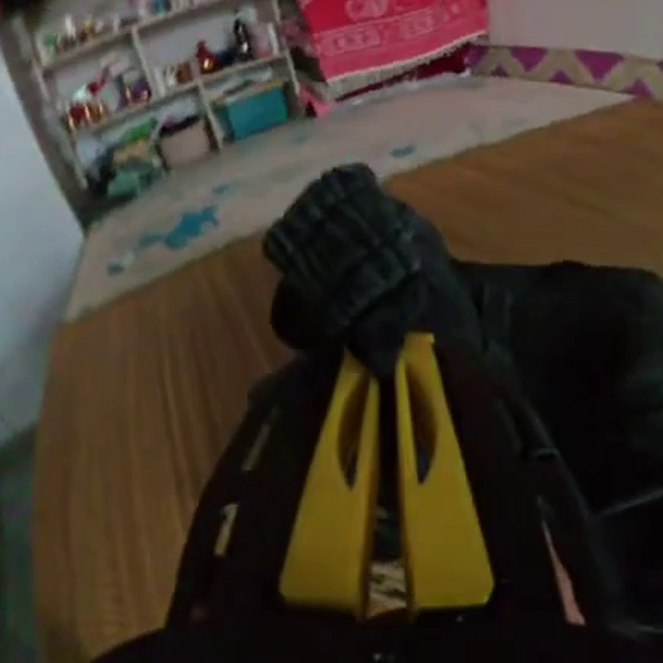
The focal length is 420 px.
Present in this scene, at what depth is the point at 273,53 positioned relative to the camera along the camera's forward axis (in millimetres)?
1802

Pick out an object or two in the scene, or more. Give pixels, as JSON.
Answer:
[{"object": "pants", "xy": [380, 272]}]

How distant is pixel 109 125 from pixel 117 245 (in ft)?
3.08

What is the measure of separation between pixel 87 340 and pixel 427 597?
3.309 ft

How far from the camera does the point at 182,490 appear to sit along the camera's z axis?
515 millimetres

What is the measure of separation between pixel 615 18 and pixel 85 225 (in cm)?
219.4

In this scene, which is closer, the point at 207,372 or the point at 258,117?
the point at 207,372

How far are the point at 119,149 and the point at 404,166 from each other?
152.1cm

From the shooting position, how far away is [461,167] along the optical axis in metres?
0.99

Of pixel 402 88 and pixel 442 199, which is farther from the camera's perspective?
pixel 402 88

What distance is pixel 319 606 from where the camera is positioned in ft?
0.19

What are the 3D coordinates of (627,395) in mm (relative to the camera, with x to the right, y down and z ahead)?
(244, 54, 300)

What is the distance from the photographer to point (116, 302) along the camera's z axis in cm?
98.5

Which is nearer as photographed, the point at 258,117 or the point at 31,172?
the point at 31,172

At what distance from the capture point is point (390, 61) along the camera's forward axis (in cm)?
170.1

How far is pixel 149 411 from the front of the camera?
2.123ft

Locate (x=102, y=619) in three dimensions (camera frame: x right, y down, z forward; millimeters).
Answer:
(-281, 330, 404)

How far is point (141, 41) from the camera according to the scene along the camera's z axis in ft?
5.44
